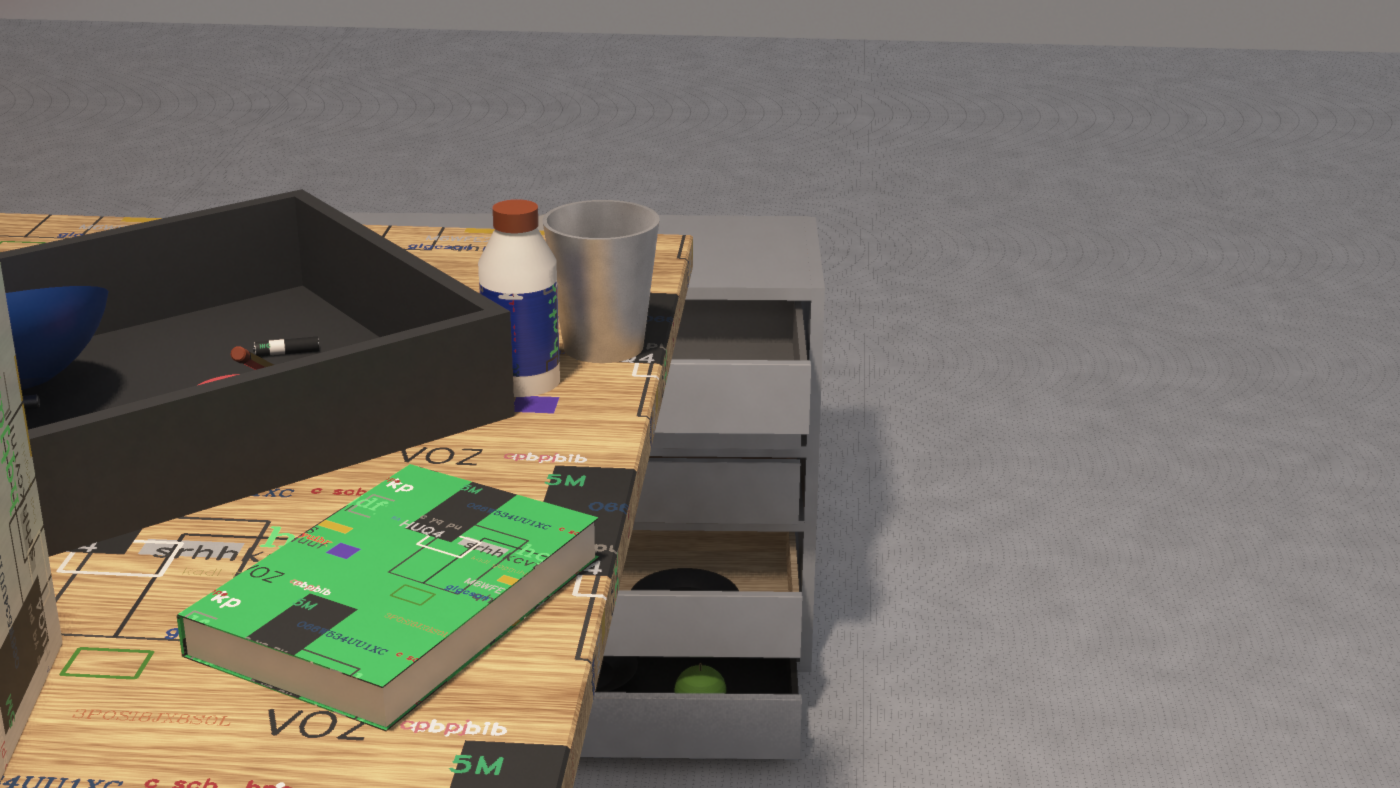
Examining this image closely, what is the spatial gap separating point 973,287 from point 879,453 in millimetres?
775

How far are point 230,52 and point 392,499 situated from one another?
4542 mm

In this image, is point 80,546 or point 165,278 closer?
point 80,546

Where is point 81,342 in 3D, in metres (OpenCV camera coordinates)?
(-0.397, -0.033, 1.204)

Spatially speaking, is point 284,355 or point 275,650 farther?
point 284,355

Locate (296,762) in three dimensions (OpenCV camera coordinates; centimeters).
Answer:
(-19.2, 17.6, 89.5)

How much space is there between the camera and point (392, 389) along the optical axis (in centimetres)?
117.3

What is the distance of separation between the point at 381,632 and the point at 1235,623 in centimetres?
189.8

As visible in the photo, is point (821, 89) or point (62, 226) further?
point (821, 89)

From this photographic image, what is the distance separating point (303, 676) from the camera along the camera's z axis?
0.937 meters

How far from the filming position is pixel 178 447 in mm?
1096

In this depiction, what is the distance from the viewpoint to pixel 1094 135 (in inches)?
183.63

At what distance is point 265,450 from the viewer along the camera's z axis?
1.133 metres

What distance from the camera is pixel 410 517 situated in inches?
41.71

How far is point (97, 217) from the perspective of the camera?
1.586 metres

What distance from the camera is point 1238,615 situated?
2.626 metres

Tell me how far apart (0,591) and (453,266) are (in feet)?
2.116
